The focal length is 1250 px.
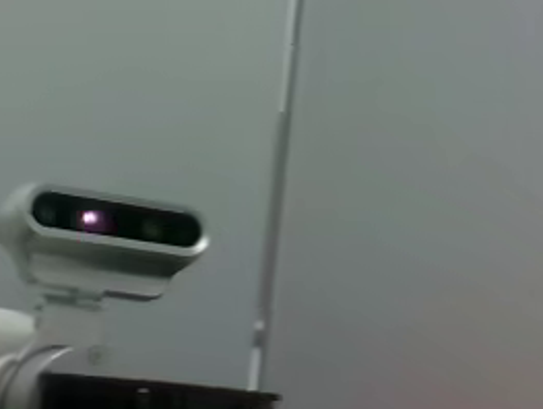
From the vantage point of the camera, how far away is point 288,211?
824 mm

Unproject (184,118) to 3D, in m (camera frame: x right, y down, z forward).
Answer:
(-0.057, -0.056, 0.811)

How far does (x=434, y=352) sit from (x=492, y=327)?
4.2cm

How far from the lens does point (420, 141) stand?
82.9 cm

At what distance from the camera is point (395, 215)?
0.832 metres

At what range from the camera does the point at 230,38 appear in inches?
31.84

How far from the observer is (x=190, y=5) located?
0.804 meters

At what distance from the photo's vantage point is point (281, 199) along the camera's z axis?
2.699 feet

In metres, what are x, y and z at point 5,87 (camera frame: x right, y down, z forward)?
(-0.172, -0.075, 0.798)

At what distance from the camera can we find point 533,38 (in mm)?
831

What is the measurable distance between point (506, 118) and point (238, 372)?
245mm

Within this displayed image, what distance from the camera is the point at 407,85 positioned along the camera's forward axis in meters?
0.824

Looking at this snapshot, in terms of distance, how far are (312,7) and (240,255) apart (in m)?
0.169

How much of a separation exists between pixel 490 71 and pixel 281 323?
216mm

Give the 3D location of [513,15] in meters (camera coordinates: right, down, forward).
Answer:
(0.159, -0.125, 0.828)

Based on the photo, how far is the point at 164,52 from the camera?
80.5 cm
